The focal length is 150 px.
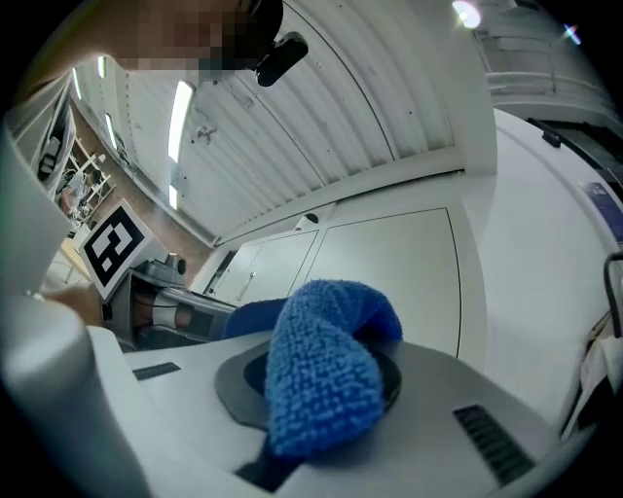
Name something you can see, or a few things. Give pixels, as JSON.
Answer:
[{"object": "cloth", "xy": [327, 370]}]

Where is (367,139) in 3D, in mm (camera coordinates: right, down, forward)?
(448, -892, 999)

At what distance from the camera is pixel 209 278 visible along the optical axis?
12.876 ft

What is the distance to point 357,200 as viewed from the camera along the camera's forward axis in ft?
4.14

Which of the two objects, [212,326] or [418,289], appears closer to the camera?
[212,326]

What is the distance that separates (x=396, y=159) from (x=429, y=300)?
4.300ft

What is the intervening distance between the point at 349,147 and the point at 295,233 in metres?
1.11

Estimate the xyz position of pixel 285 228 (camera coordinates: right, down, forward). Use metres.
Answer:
(-0.364, -0.280, 1.965)

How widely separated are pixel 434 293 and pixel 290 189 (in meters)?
1.88

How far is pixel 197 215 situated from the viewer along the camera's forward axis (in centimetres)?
387.0

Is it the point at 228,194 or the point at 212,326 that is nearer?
the point at 212,326

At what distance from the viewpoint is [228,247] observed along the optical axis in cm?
418.9

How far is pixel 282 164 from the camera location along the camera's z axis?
151.2 cm

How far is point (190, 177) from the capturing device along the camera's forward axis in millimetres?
2324

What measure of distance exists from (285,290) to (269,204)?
2.14m

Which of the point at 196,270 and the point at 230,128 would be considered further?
the point at 196,270

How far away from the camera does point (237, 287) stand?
49.3 cm

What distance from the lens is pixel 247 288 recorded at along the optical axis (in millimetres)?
440
